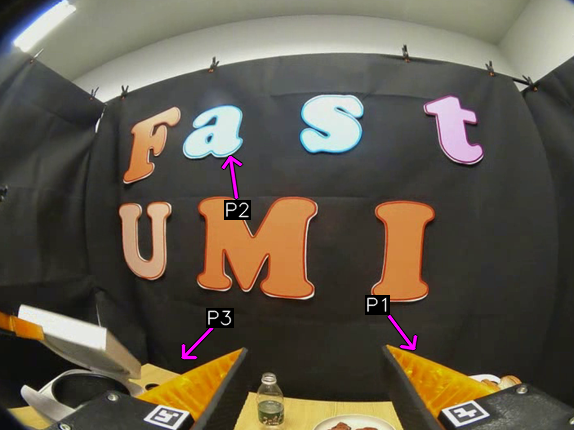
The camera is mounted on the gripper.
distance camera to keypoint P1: 56.7 cm
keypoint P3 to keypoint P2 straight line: 78.5 cm
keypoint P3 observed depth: 72.9 cm
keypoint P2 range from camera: 78.3 cm
